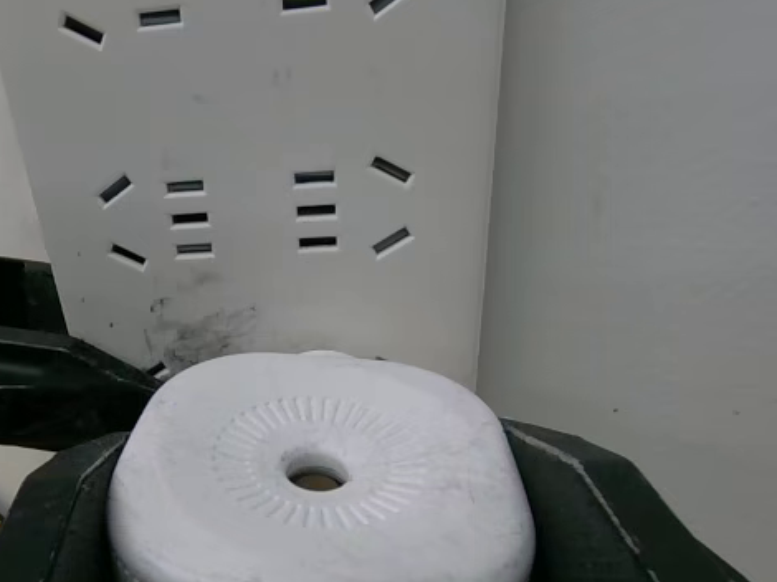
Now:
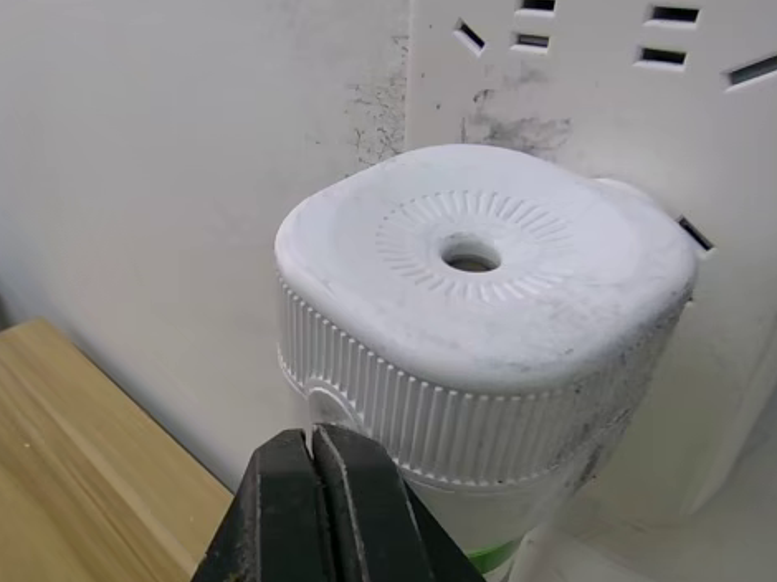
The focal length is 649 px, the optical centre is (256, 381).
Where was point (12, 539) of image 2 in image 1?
out of view
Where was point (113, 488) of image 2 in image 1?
out of view
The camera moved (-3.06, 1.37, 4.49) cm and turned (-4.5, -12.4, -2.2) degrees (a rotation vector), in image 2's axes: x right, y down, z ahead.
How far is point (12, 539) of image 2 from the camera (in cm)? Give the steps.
Same point in image 1: out of view, so can't triangulate
Estimated depth ≈ 40.1 cm
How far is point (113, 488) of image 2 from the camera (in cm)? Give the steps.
Same point in image 1: out of view, so can't triangulate
Estimated depth ≈ 42.9 cm
